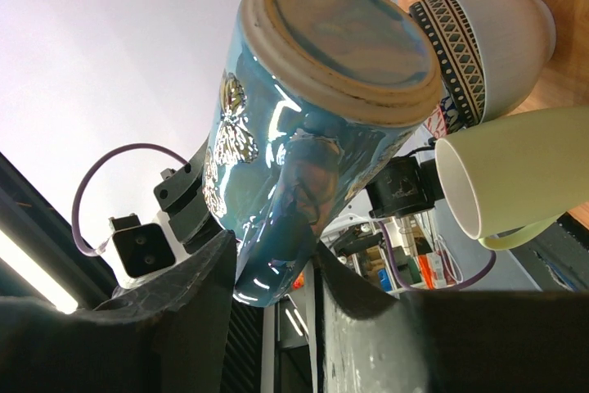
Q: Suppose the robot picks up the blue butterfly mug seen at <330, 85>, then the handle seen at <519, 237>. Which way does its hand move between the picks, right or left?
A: Right
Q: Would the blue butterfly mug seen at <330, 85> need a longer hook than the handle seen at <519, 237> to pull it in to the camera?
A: No
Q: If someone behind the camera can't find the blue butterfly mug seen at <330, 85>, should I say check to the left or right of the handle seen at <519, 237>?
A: Left
